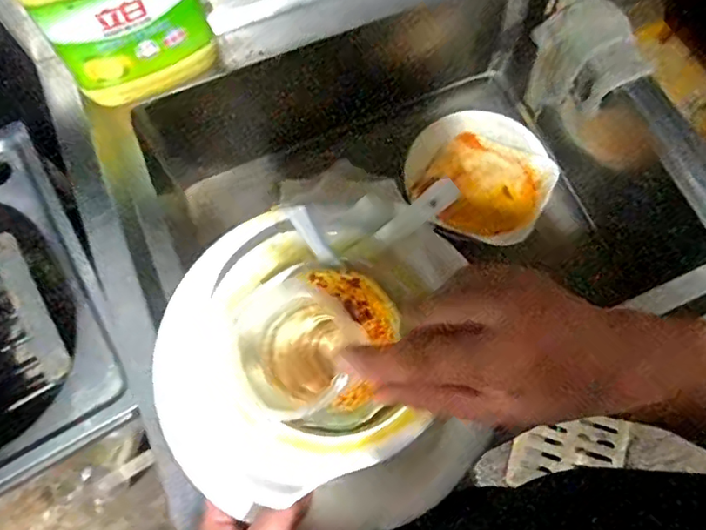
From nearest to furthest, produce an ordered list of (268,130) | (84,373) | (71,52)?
(71,52) → (84,373) → (268,130)

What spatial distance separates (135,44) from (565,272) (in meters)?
0.54

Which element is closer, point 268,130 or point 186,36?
point 186,36

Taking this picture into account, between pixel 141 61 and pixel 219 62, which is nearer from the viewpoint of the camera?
pixel 141 61

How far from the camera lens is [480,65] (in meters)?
0.85

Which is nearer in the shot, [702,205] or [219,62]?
[702,205]

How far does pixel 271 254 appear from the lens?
0.38m

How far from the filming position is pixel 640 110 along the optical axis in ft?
2.11

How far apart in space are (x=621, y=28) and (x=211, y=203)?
575 millimetres

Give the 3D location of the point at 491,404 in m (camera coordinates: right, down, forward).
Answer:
(0.064, 0.064, 0.260)

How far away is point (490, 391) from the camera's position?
0.26 metres

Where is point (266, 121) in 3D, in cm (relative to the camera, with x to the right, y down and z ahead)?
(-12.4, -20.8, 84.3)

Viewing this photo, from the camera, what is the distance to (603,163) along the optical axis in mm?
751

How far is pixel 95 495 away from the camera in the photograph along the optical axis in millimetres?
909

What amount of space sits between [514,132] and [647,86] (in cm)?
20.0

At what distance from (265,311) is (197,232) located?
51.2cm

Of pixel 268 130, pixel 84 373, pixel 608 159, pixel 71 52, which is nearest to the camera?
pixel 71 52

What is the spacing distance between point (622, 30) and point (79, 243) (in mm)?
669

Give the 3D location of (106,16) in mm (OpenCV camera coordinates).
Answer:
(-219, -221, 526)

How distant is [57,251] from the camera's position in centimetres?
66.8

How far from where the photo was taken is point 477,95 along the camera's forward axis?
88.9 cm

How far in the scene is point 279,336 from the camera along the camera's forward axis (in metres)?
0.35

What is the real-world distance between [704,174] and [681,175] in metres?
0.02
